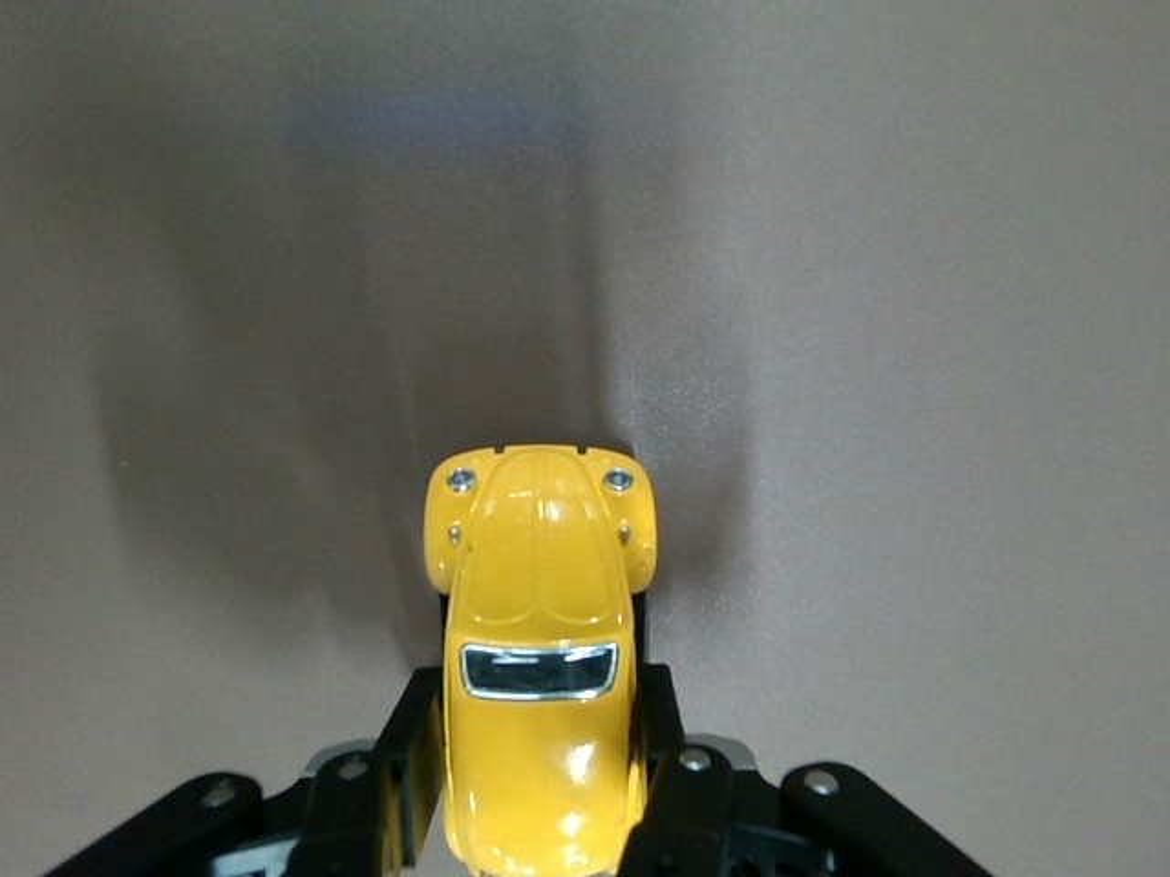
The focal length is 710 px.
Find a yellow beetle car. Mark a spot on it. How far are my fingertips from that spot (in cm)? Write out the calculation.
Where the fingertips would meet: pixel (542, 698), depth ≈ 16.4 cm
Yellow beetle car: pixel (538, 530), depth ≈ 12.6 cm
Forward = object depth − fingertip depth = 12.6 − 16.4 = -3.8 cm
Right of the fingertips ≈ 0.2 cm
Down from the fingertips ≈ -4.4 cm
Straight-line distance = √(forward² + right² + down²) = √((-3.8)² + 0.2² + (-4.4)²) = 5.8 cm
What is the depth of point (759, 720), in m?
0.17
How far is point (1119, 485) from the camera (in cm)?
16.0
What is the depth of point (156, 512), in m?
0.15
